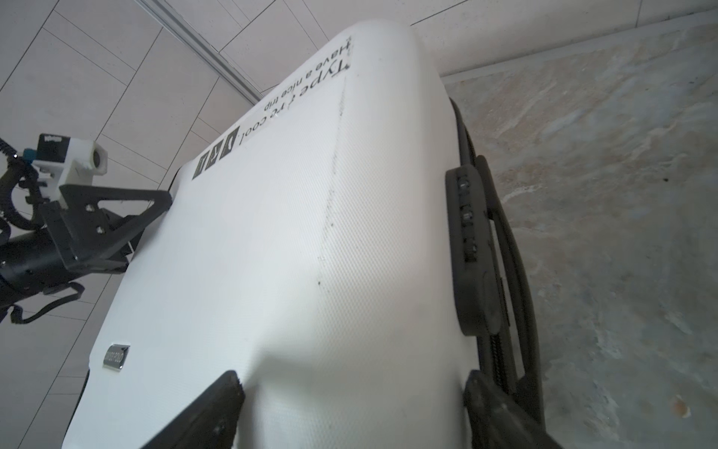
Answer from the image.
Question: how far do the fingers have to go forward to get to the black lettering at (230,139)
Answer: 18.2 cm

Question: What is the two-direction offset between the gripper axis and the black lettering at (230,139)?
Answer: 10.1 cm left, 6.3 cm up

